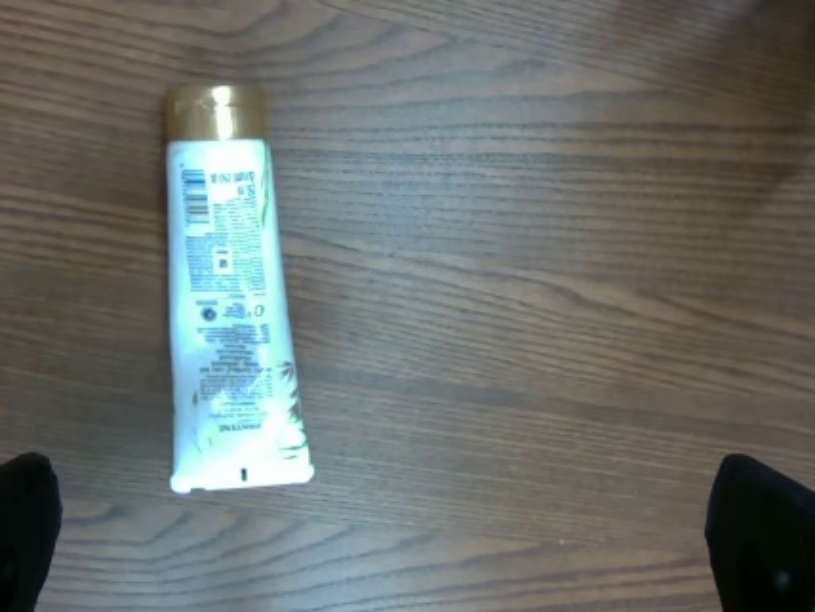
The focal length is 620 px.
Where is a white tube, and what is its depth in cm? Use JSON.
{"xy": [240, 433], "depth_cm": 32.4}
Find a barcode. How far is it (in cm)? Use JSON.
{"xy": [193, 176], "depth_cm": 29.0}
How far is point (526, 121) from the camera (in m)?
0.35
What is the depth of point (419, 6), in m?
0.34
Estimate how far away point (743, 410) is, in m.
0.39
